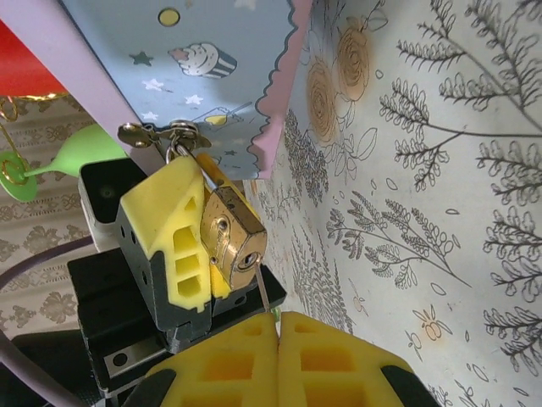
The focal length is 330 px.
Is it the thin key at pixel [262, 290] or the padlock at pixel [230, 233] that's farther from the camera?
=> The thin key sits farther back.
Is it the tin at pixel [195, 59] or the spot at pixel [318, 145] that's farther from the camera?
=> The spot at pixel [318, 145] sits farther back.
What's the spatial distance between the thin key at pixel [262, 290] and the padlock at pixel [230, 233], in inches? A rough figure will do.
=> Looks like 3 in.
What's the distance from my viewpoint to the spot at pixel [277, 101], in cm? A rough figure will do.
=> The camera is 12 cm from the spot at pixel [277, 101].
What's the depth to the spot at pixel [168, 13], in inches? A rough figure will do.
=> That's 3 in.
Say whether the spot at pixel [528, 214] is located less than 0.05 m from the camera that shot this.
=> No.
